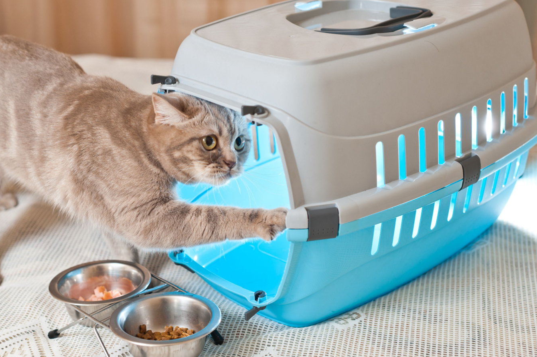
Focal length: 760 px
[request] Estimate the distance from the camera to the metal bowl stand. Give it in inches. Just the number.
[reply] 33.0
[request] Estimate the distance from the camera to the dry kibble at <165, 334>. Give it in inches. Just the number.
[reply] 31.1
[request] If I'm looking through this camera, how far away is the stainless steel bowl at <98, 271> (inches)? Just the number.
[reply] 35.9
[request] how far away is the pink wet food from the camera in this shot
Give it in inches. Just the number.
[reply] 34.8
